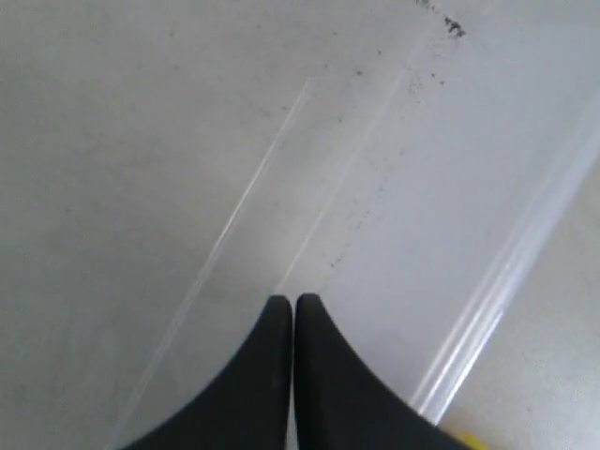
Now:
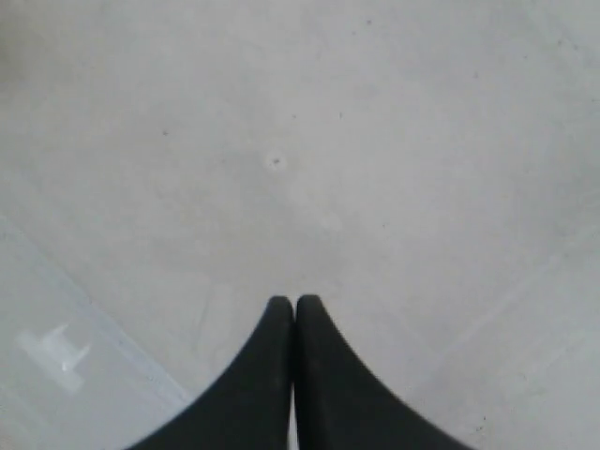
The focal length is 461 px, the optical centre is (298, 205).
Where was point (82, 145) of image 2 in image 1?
out of view
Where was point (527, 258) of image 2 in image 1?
[257, 148]
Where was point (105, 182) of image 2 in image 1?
out of view
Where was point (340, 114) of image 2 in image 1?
out of view
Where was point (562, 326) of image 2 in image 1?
[332, 226]
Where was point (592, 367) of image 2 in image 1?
[384, 264]
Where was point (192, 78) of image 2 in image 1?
out of view
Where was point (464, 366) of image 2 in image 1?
[218, 317]
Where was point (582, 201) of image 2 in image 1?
[310, 45]
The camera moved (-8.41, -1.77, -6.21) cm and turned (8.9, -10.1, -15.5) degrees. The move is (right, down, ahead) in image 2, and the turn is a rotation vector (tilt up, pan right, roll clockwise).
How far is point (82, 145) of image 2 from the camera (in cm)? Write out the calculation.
Same point in image 1: out of view, so can't triangulate
Depth by eye ≈ 18.9 cm
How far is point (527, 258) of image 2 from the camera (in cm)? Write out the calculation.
Same point in image 1: (257, 148)
Lens distortion: small
Corrected for the turn = (257, 148) rotated by (-8.9, 10.1, 15.5) degrees = (345, 221)
Parallax in x = 345 − 527 = -182 px
Pixels from centre = 345 − 298 = 47 px
Depth = (focal length × move right − pixels from centre × move ahead) ÷ parallax = (461 × (-8.41) − 47 × (-6.21)) ÷ (-182) = (-3877.01 − (-291.87)) ÷ (-182) = -3585.14 ÷ (-182) = 19.7 cm
